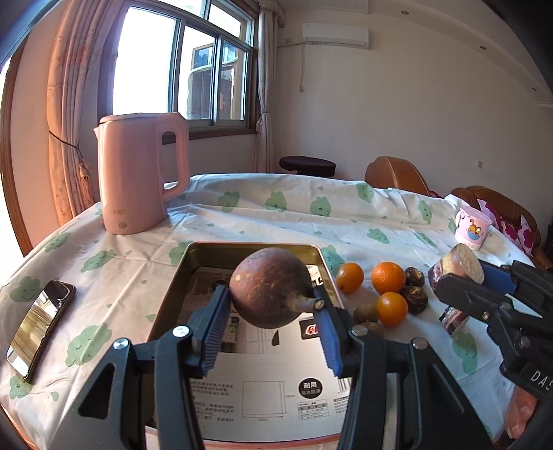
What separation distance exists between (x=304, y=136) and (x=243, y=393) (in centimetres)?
261.0

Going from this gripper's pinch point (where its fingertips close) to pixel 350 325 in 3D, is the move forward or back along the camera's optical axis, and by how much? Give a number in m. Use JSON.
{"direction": "back", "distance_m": 0.048}

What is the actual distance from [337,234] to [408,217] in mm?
216

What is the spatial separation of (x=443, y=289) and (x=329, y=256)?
21.2 centimetres

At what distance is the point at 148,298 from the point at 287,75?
9.026 ft

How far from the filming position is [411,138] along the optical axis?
1.878 meters

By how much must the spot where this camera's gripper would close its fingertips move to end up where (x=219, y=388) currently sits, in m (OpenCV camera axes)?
(-0.040, 0.084, 0.001)

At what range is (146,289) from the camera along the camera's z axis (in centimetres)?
21.5

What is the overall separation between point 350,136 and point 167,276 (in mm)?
2506

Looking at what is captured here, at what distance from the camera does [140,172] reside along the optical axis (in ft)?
1.000

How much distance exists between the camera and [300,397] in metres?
0.128

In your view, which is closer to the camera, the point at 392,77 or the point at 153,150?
the point at 153,150

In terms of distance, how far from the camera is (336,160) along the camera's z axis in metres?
2.337

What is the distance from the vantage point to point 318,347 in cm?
17.0

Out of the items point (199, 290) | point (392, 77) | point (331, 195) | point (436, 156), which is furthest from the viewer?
point (436, 156)

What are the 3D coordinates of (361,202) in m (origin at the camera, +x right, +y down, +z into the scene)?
(0.200, -0.076, 0.434)

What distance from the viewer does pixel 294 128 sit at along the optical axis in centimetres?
232.4

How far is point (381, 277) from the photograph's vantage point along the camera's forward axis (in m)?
0.225

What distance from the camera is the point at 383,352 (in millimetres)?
61

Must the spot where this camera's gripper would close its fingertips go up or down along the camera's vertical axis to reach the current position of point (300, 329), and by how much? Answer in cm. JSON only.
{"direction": "down", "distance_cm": 5.4}

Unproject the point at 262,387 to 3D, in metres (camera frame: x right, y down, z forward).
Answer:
(-0.006, 0.118, 0.135)

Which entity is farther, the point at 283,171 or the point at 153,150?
the point at 283,171

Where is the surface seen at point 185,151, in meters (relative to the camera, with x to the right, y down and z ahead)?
(-0.156, -0.156, 0.345)

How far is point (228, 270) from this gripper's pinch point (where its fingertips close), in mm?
133

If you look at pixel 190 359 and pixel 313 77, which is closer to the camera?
pixel 190 359

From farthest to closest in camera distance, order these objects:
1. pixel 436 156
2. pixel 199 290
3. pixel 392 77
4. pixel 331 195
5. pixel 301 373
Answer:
pixel 436 156, pixel 392 77, pixel 331 195, pixel 199 290, pixel 301 373

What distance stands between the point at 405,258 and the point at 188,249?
329 mm
